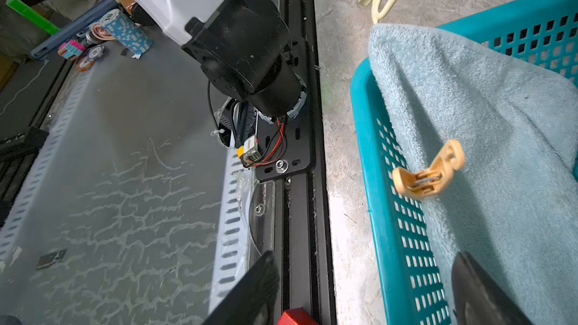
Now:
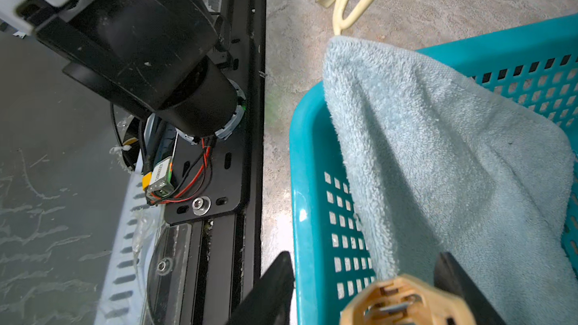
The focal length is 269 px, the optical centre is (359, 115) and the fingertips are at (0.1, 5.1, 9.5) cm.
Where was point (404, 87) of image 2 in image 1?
[426, 53]
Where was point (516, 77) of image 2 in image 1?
[522, 39]
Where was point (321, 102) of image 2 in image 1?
[368, 70]
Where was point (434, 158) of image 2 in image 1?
[454, 104]
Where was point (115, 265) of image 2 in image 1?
[225, 211]
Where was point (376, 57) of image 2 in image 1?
[404, 34]
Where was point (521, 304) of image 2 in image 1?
[533, 212]
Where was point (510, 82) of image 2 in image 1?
[518, 44]
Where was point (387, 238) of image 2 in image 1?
[419, 149]
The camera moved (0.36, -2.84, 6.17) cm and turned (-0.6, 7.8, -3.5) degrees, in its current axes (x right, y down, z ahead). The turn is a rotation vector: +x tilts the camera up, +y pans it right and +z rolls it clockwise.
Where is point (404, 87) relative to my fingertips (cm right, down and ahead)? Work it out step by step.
Match in image 1: (426, 53)
Lens distortion: small, but non-square pixels can throw off triangulation
Estimated depth ≈ 15.1 cm
Right of the camera = (x - centre x) × depth / focal length = (404 - 359) × 15.1 / 269 = 2.5 cm
Down from the camera = (y - centre y) × depth / focal length = (87 - 115) × 15.1 / 269 = -1.6 cm
From the fingertips = (right, down, depth) - fingertips = (2.5, -1.6, 15.1) - (0.1, 5.1, 9.5) = (2.4, -6.7, 5.6) cm
Between the fingers? no
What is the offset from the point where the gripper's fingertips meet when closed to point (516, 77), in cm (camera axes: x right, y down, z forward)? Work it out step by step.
Match in image 1: (522, 39)
Lens distortion: small
Without the rotation = (522, 39) rotated by (0.6, -7.8, 3.5) degrees = (480, 50)
Shift in x = 480 - 516 = -36 px
Pixels from centre = 480 - 359 = 121 px
Depth = (focal length × move right - pixels from centre × move ahead) / shift = (269 × 0.36 - 121 × 6.17) / (-36) = (96.84 - 746.57) / (-36) = -649.73 / (-36) = 18.0 cm
Right of the camera ≈ 10.4 cm
Down from the camera ≈ -2.4 cm
From the fingertips = (right, down, depth) - fingertips = (10.4, -2.4, 18.0) - (0.1, 5.1, 9.5) = (10.3, -7.5, 8.5) cm
Between the fingers? no
